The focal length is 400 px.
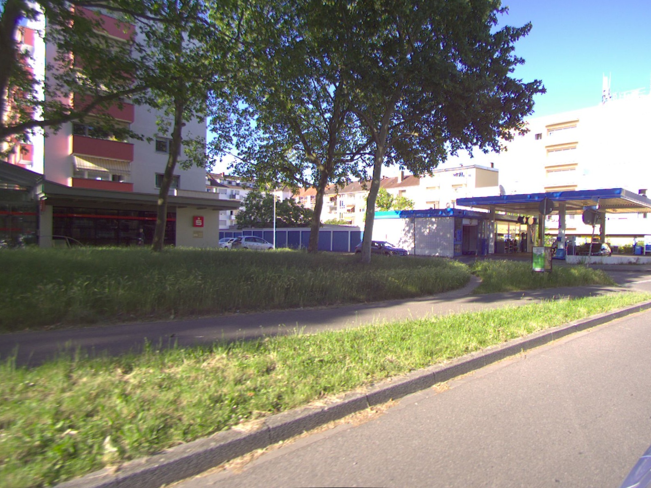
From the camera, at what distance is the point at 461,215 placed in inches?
1382

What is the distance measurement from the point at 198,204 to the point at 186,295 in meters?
24.2

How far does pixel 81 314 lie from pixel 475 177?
2875 inches

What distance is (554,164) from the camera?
2318 inches

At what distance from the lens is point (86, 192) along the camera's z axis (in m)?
25.7

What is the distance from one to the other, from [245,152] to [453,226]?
62.0ft

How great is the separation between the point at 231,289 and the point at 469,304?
193 inches

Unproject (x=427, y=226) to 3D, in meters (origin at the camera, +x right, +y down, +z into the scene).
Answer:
(9.33, -1.51, 36.45)

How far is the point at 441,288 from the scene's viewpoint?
36.1 feet

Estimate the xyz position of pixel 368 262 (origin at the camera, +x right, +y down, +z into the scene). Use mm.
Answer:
(1561, 626, 14391)

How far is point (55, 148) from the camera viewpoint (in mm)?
27929

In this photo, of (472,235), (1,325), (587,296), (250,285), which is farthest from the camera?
(472,235)

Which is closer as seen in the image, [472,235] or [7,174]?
[7,174]

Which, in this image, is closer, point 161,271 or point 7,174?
point 161,271

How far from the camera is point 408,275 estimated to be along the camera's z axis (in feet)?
36.5

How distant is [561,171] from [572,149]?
3326 millimetres

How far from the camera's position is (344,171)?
25.9 metres

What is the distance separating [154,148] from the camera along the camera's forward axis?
105ft

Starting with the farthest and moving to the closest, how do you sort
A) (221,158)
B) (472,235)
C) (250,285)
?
(472,235) > (221,158) > (250,285)

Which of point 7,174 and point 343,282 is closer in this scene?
point 343,282

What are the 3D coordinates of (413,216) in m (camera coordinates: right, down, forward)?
(7.61, -2.31, 34.65)

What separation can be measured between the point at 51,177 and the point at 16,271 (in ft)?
77.2

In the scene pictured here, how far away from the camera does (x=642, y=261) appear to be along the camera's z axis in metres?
27.3
